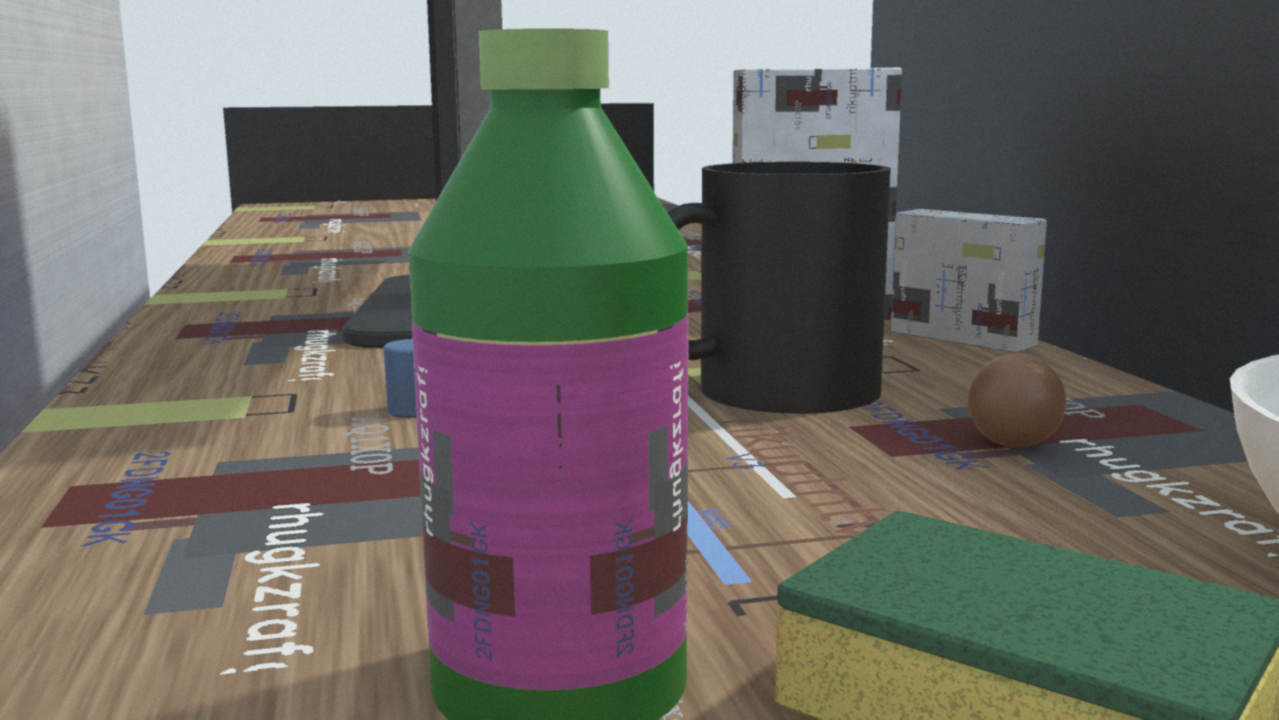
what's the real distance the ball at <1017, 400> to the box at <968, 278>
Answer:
8.7 inches
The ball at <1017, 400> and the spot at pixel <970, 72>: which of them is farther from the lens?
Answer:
the spot at pixel <970, 72>
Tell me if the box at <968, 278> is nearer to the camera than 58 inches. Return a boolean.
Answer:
true
